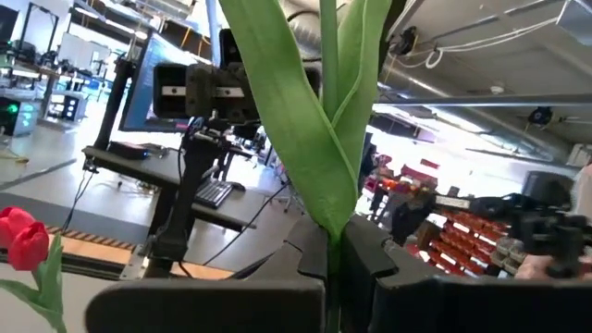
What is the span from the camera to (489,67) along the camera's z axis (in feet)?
12.561

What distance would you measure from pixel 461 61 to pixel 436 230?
227.1cm

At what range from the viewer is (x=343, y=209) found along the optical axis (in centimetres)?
8.7

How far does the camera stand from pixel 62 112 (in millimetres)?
4797

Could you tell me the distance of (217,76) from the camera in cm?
34.1

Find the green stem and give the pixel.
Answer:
(334, 252)

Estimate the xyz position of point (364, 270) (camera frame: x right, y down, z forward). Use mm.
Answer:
(14, 22, 64)

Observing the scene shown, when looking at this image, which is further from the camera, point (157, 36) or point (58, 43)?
point (58, 43)

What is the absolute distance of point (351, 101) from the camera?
0.092 m

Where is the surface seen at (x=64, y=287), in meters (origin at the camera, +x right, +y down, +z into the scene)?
(-0.502, 0.252, 0.636)

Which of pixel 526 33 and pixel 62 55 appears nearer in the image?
pixel 526 33

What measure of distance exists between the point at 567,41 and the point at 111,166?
3.980 meters

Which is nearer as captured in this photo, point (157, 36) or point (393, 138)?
point (157, 36)

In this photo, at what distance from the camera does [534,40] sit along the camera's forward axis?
3.072 m

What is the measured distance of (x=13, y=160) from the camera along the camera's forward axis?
3.092m

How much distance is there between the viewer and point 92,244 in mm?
827

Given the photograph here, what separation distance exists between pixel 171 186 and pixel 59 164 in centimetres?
316.9
